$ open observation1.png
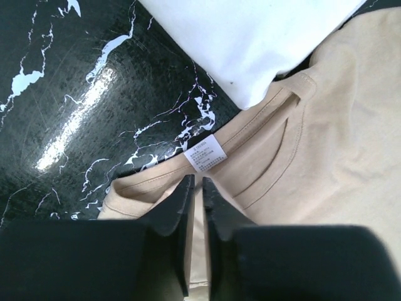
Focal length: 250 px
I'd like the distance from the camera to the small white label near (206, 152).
Around 8.7 inches
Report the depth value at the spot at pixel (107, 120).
Around 8.1 inches
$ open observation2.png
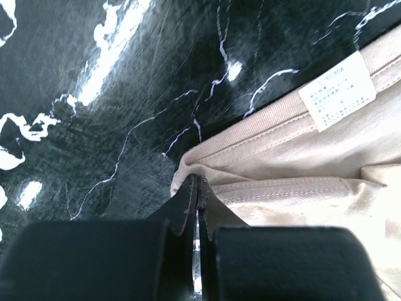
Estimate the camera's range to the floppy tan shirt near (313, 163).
Around 5.7 inches
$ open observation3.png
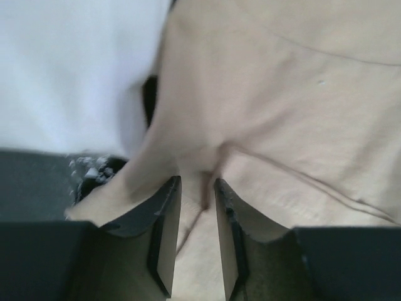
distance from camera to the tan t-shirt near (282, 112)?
Around 6.0 inches
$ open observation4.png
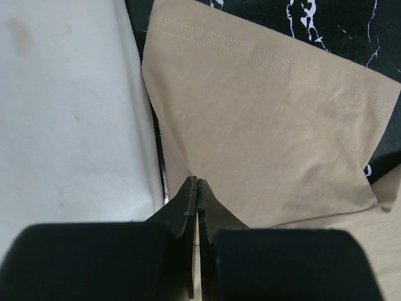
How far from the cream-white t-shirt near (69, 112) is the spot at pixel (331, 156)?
Around 7.4 inches
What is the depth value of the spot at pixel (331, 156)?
Around 7.5 inches
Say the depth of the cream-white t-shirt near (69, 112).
Around 5.5 inches
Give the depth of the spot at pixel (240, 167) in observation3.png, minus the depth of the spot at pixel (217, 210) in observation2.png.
2.7 inches
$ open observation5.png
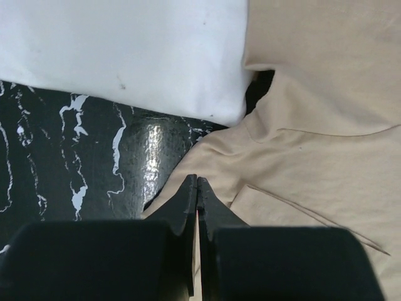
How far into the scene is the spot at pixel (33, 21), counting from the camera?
Around 7.4 inches
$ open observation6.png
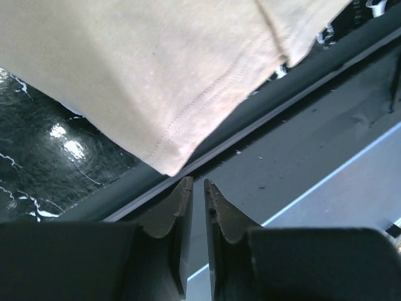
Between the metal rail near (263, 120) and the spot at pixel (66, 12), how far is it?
Around 6.2 inches
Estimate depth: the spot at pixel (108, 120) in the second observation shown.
Around 5.1 inches
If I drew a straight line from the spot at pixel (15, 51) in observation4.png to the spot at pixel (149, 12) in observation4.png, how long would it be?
Around 3.0 inches
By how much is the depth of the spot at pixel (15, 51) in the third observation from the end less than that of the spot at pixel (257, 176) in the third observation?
1.5 inches
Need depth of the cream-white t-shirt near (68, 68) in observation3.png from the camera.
Around 3.8 inches
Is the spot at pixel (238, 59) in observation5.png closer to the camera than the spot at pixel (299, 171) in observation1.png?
Yep
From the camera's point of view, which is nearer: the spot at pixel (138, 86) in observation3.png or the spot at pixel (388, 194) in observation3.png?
The spot at pixel (138, 86) in observation3.png
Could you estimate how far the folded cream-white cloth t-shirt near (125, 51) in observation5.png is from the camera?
Around 7.5 inches
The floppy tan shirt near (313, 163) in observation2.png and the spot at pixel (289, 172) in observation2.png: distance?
Around 0.6 inches
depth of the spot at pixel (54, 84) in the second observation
Around 4.7 inches
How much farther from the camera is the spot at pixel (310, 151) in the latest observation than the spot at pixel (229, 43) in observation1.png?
3.3 inches
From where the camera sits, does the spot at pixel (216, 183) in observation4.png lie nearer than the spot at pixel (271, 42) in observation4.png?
Nope
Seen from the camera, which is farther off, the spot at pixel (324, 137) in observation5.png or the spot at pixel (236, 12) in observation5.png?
The spot at pixel (324, 137) in observation5.png
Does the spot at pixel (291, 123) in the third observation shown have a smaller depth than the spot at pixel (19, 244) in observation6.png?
Nope
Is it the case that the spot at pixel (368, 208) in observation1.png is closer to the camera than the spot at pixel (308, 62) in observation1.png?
Nope
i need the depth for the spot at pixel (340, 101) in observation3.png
Around 6.2 inches
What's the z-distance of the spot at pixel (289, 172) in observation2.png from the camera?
Around 5.8 inches
